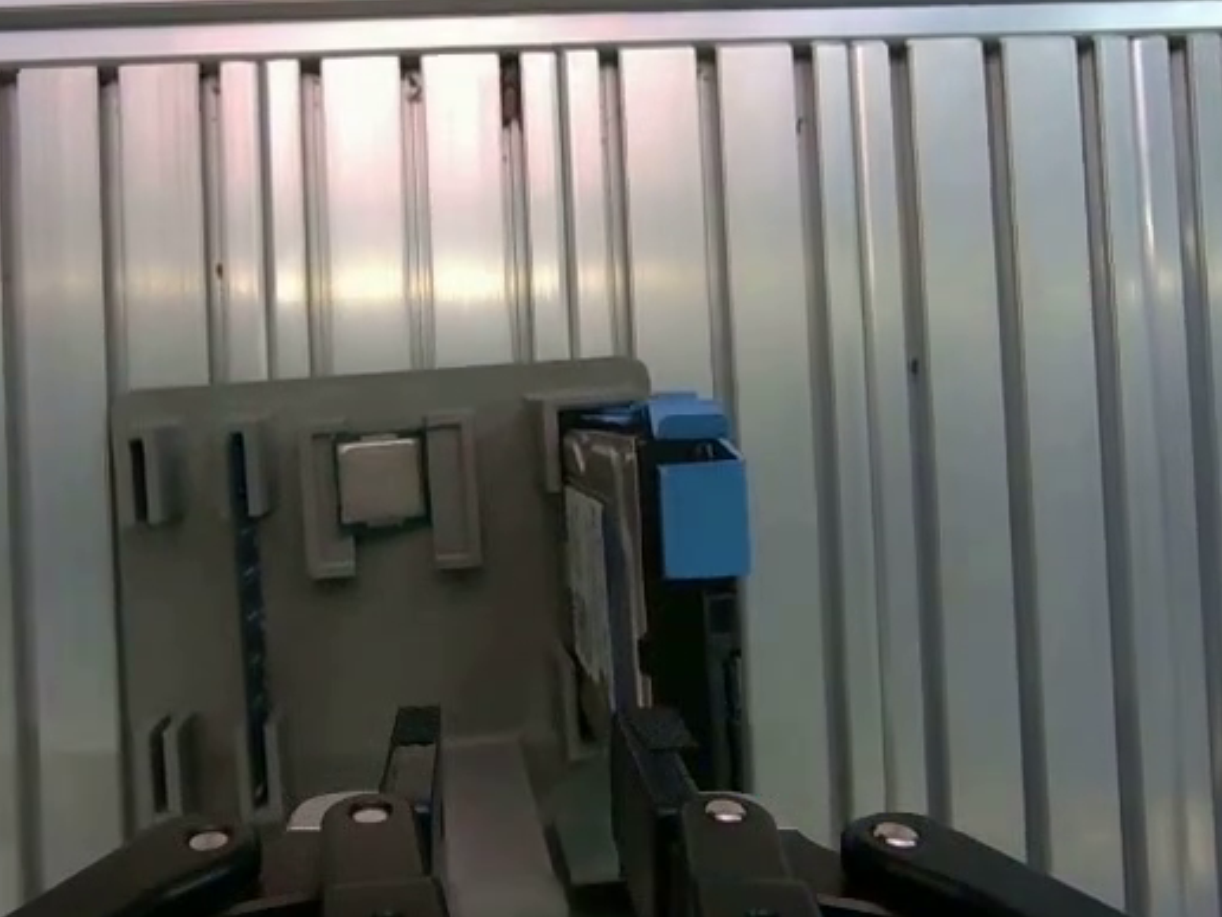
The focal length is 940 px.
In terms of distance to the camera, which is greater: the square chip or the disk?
It would be the square chip.
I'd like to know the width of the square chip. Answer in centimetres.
I'd estimate 3.1 cm.
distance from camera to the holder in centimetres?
35.8 cm or so.
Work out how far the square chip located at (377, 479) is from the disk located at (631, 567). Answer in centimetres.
Straight line: 14.7 cm.
